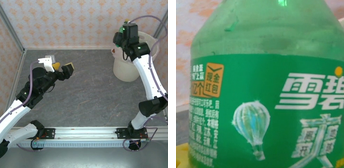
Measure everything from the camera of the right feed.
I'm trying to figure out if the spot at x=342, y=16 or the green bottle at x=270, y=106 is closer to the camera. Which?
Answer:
The green bottle at x=270, y=106.
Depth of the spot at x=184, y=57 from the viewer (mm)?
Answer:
478 mm.
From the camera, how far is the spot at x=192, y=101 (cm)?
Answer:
6.9 cm.
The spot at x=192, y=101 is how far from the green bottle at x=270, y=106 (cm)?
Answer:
3.1 cm.
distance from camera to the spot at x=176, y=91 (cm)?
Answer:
58.6 cm.
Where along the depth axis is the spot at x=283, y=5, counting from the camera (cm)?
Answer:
6.0 cm.
